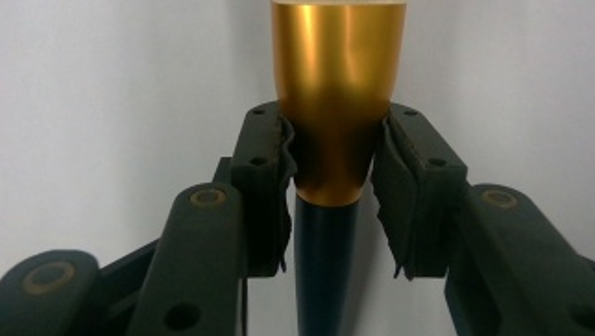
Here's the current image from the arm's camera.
Given point (13, 224) and point (451, 4), return the one farther from the camera. Tell me briefly.

Point (13, 224), it's more distant.

Say how much deeper point (12, 237) sits than point (470, 67). Tell me briefly.

About 0.043 m further away.

I'd like the distance from the camera to point (121, 312). Tell me briefly.

I'd estimate 0.062 m.

Which is closer: point (455, 264), point (109, 216)? Tell me briefly.

Point (455, 264) is nearer.

